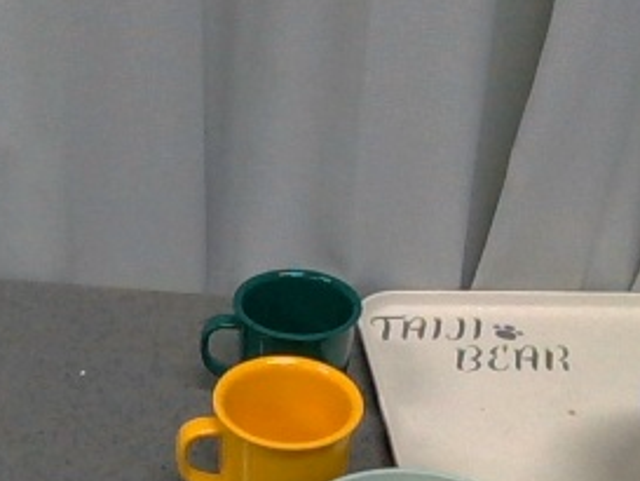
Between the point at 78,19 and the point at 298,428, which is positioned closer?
the point at 298,428

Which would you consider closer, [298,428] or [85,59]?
[298,428]

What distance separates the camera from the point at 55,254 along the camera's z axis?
0.697 m

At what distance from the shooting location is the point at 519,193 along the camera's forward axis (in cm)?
66.5

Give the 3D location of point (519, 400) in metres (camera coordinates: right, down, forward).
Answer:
(0.129, 0.104, 0.609)

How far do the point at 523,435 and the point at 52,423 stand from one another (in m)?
0.291

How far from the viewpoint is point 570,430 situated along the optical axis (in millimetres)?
586

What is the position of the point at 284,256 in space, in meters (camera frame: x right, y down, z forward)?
(-0.027, 0.013, 0.703)

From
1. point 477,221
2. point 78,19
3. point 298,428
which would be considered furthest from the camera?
point 477,221

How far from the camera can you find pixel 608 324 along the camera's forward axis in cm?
70.2

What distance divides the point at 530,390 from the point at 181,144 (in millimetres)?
289

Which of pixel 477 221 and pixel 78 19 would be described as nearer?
pixel 78 19

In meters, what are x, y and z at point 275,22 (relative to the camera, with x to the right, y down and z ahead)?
(-0.030, -0.139, 0.626)

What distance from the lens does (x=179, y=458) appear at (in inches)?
18.90

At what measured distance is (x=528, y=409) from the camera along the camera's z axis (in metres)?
0.602

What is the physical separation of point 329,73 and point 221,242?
150 millimetres

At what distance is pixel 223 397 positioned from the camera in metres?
0.479

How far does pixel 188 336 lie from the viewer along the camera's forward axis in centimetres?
65.3

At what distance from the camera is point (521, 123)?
25.87 inches

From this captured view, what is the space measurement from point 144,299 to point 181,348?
0.239 ft

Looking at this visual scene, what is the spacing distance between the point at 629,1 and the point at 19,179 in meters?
0.421

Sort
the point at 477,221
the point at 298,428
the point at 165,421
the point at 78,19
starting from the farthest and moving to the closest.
the point at 477,221, the point at 78,19, the point at 165,421, the point at 298,428

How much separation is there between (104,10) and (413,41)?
198 millimetres
